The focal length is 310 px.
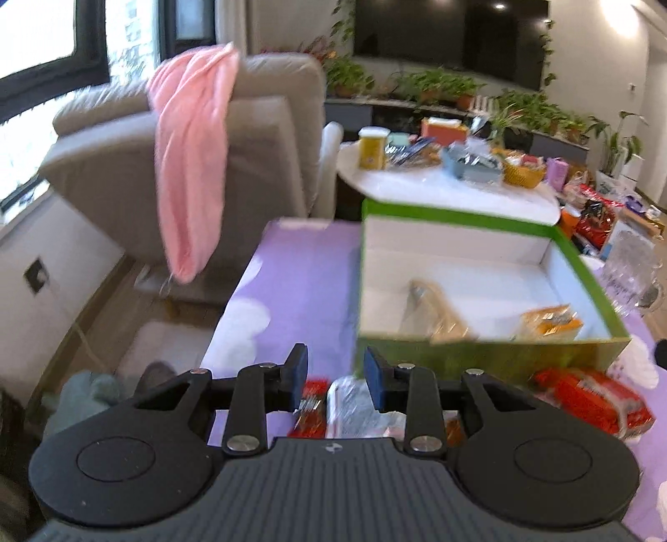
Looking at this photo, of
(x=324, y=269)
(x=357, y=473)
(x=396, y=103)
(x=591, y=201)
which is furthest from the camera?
(x=396, y=103)

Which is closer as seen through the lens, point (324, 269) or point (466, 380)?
point (466, 380)

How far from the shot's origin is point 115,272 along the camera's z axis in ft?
3.47

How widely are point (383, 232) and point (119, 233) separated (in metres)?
0.65

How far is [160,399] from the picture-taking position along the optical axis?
0.07 m

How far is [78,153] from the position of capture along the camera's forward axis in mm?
385

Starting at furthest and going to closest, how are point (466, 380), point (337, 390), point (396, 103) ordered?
point (396, 103), point (337, 390), point (466, 380)

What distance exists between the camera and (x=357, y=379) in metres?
0.25

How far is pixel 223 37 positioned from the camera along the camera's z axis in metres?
1.53

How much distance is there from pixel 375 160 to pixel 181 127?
0.63 metres

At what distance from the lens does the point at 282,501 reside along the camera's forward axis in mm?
44

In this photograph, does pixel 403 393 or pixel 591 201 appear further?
pixel 591 201

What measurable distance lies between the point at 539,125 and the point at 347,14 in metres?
1.75

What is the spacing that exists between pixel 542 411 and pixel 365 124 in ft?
7.73

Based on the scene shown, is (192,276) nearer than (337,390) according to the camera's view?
No

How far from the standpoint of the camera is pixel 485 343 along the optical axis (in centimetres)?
20.4

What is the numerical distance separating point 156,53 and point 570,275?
195.0 centimetres

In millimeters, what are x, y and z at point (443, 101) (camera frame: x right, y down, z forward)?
(853, -1369, 2006)

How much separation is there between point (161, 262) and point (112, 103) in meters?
0.48

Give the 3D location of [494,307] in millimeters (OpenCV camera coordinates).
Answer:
(186, 32, 324)

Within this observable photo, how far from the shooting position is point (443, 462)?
5.5cm

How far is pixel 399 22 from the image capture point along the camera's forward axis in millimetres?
1692

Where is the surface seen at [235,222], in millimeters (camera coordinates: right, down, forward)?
(-180, -107, 560)
